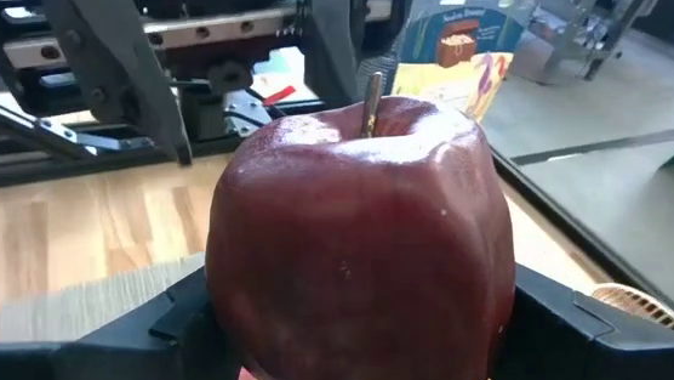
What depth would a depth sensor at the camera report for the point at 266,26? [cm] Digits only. 18.5
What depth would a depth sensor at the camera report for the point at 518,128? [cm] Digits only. 241.4
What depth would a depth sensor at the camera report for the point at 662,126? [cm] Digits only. 274.9
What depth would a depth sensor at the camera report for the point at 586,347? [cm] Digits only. 6.3
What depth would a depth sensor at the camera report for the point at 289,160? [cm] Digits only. 6.4
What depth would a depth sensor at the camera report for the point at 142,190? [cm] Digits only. 41.8
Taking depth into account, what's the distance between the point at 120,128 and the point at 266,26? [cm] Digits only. 35.8
